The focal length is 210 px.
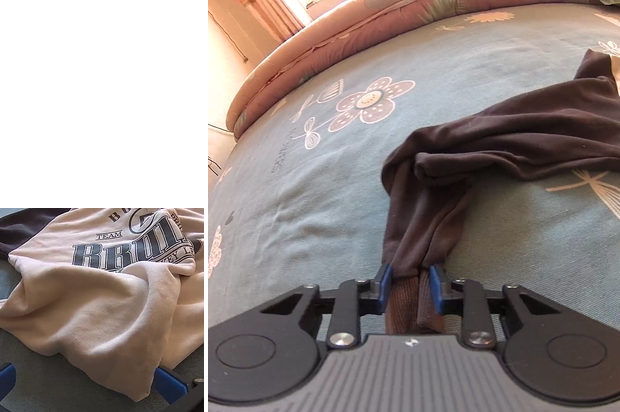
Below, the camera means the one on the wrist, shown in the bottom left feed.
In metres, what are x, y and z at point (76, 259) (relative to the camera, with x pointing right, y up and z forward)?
(-0.034, 0.069, 0.295)

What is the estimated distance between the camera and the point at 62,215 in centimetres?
35.9

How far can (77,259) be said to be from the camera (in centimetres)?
29.5

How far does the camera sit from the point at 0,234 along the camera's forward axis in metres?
0.375

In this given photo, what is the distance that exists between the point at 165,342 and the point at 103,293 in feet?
0.235

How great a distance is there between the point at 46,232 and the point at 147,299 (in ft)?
0.824

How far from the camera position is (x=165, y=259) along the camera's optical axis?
0.233 m

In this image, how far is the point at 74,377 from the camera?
212 millimetres

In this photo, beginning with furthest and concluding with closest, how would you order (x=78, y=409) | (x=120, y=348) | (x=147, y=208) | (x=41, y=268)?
1. (x=147, y=208)
2. (x=41, y=268)
3. (x=78, y=409)
4. (x=120, y=348)

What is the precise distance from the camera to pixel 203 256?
0.243m

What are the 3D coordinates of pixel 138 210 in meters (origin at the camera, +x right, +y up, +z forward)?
(0.058, 0.152, 0.304)

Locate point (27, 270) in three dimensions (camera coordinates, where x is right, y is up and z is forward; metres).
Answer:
(-0.080, 0.044, 0.225)

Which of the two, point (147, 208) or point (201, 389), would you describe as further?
point (147, 208)

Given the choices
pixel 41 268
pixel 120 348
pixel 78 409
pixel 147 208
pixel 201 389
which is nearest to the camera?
pixel 201 389

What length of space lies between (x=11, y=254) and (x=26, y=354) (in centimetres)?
17.9

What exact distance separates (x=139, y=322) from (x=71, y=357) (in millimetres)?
71

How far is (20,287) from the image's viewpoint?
0.229 metres

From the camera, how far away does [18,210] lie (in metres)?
0.450

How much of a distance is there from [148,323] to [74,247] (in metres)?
0.200

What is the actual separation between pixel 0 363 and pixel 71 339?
4.72 inches

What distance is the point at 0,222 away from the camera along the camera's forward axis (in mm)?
408

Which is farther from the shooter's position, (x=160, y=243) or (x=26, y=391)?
(x=160, y=243)

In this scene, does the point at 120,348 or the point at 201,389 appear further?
the point at 120,348
